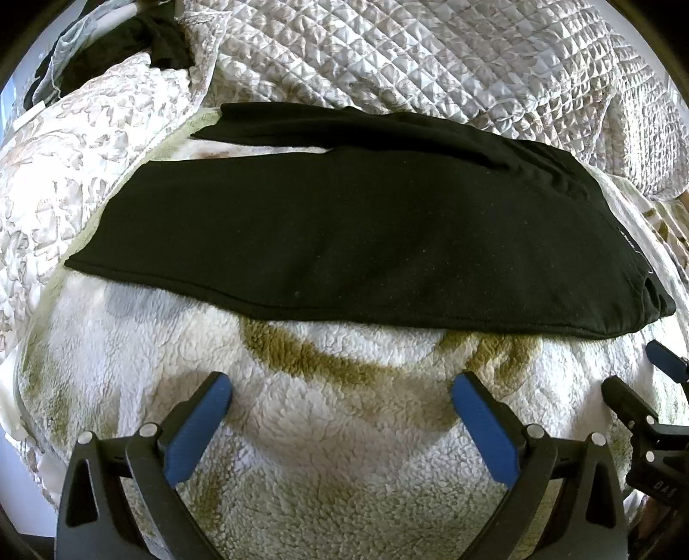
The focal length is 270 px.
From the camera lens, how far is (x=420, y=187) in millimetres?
185

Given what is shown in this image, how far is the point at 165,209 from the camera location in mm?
164

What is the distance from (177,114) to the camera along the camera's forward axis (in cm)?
27.5

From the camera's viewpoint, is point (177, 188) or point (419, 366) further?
point (177, 188)

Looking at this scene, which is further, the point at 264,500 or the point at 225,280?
the point at 225,280

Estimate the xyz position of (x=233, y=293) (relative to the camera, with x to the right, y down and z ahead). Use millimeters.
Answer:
(-55, -1, 128)

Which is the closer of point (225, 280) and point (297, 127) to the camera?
point (225, 280)

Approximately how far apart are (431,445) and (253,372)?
0.081 metres

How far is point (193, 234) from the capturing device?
151mm

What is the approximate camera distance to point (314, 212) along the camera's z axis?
6.62 inches

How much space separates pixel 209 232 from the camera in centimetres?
15.2

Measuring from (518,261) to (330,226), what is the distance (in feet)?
0.402

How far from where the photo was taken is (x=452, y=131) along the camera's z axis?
10.71 inches

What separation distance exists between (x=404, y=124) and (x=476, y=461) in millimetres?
278

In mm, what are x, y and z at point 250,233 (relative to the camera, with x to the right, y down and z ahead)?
(-55, -38, 154)

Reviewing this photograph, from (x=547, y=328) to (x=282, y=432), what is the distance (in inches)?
5.60

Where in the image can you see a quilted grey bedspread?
(431,65)

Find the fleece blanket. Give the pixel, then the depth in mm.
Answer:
(345, 452), 88 mm

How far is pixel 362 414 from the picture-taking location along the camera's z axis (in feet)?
0.321
